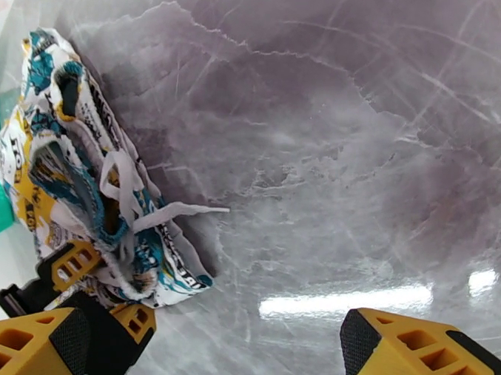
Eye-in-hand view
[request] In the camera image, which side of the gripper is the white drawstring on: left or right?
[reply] Left.
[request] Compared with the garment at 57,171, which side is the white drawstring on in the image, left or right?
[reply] Right.
